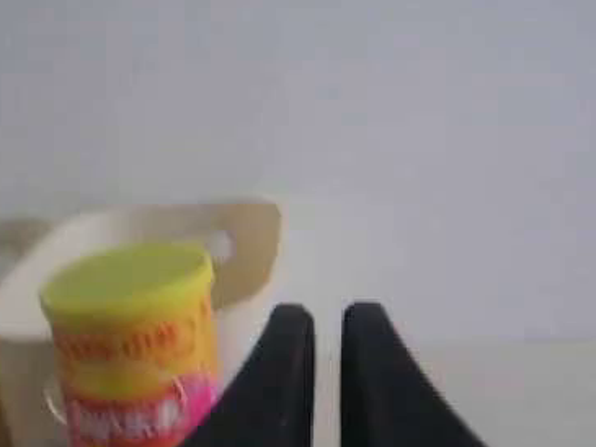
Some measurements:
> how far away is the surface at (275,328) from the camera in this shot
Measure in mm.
~108 millimetres.
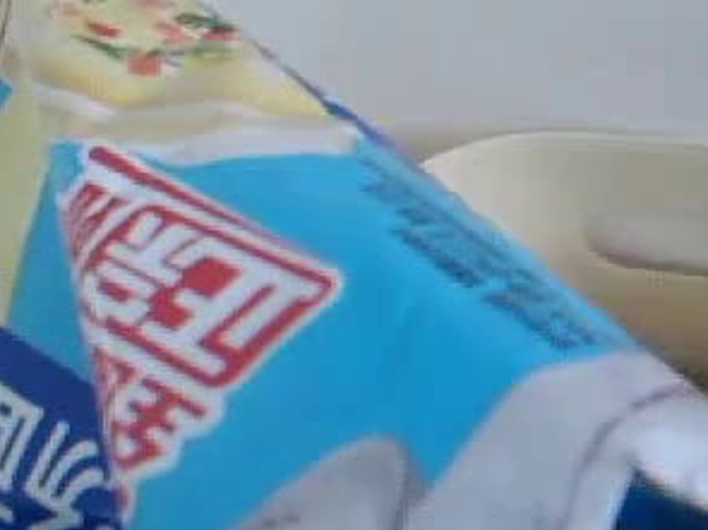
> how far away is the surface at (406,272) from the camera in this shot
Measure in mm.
~96 millimetres.
